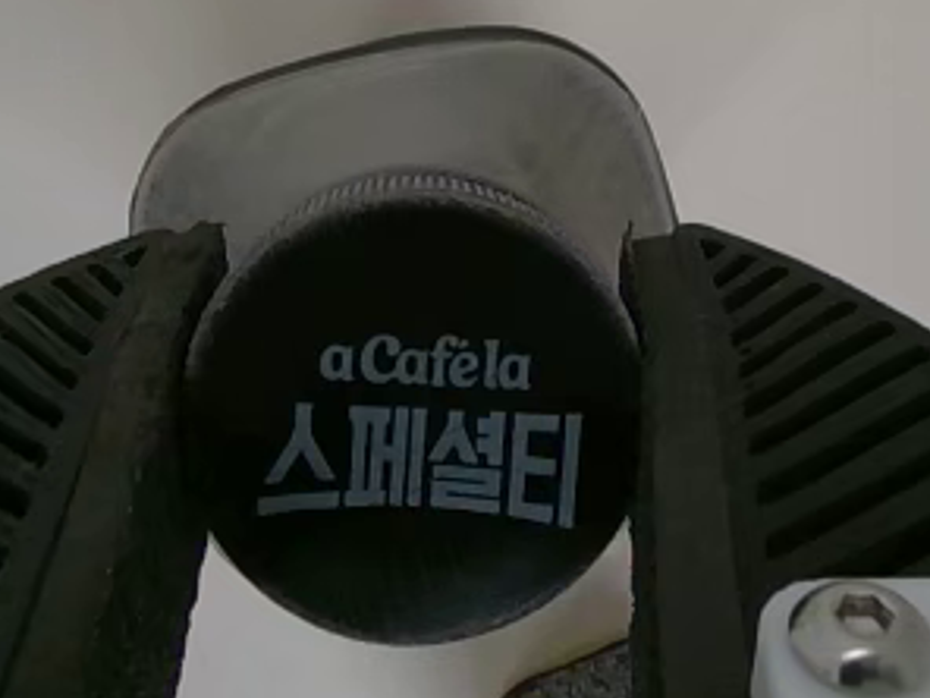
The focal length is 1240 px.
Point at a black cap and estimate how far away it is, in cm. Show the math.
Pixel: (413, 520)
Edges: (411, 174), (411, 642)
Size in pixels = 642 − 174 = 468 px
True size ≈ 3.7 cm
Depth = focal length × true size ÷ size in pixels = 1240 × 3.7 ÷ 468 = 9.8 cm
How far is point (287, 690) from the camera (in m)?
0.271
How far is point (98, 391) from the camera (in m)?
0.093
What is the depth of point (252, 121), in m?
0.132
